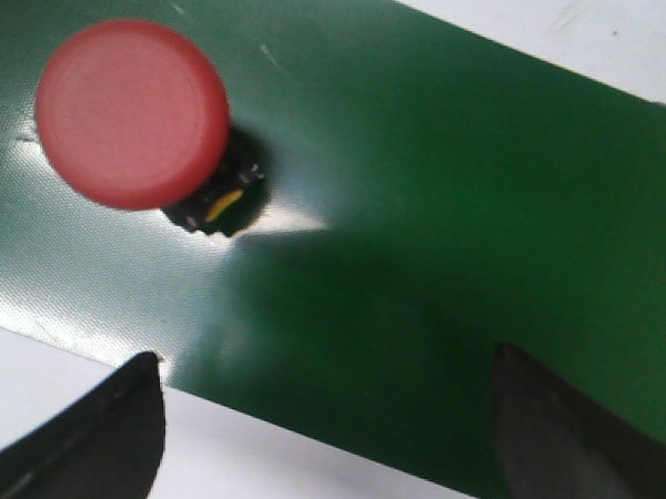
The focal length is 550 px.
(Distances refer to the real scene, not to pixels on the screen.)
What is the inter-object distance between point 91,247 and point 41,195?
0.075 ft

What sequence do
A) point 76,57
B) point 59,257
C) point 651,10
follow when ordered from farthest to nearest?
point 651,10, point 59,257, point 76,57

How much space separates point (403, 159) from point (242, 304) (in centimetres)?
7.3

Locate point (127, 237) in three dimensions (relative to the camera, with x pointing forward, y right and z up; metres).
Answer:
(0.178, -0.067, 0.004)

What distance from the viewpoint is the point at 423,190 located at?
0.185 metres

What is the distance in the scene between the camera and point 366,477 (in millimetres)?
255

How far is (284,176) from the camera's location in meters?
0.181

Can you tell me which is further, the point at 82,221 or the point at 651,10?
the point at 651,10

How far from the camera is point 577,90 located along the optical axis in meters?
0.188

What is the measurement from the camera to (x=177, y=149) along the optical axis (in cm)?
9.8

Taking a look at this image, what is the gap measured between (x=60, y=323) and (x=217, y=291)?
0.166 feet

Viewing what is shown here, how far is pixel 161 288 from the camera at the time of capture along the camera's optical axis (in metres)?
0.179

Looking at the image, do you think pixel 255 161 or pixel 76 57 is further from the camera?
pixel 255 161

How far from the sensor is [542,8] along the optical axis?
25.8 centimetres

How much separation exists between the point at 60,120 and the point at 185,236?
0.278 ft

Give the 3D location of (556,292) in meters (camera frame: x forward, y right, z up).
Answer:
(0.188, 0.076, -0.014)

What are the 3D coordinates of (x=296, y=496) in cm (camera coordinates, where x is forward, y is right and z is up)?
(25.3, -1.7, -11.3)

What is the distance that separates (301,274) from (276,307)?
0.014m

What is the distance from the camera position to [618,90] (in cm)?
18.9

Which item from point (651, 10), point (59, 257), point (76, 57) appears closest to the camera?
point (76, 57)

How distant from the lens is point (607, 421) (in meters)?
0.084

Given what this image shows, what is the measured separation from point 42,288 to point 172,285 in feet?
0.134
